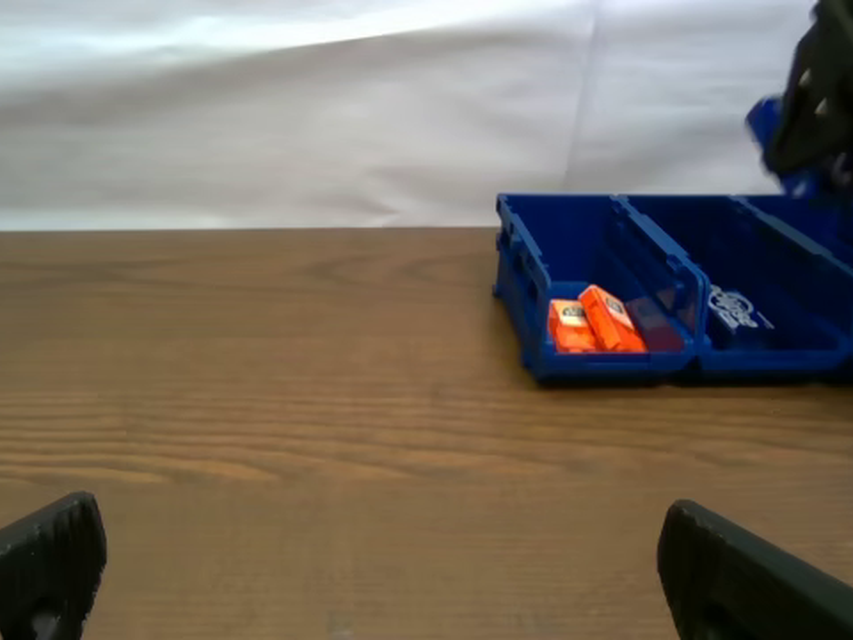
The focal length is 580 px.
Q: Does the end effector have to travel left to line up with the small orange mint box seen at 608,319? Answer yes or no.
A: No.
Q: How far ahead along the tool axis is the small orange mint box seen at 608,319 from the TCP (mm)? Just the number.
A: 295
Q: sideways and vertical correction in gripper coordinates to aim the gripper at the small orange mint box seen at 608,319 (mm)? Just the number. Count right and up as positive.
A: [146, -102]
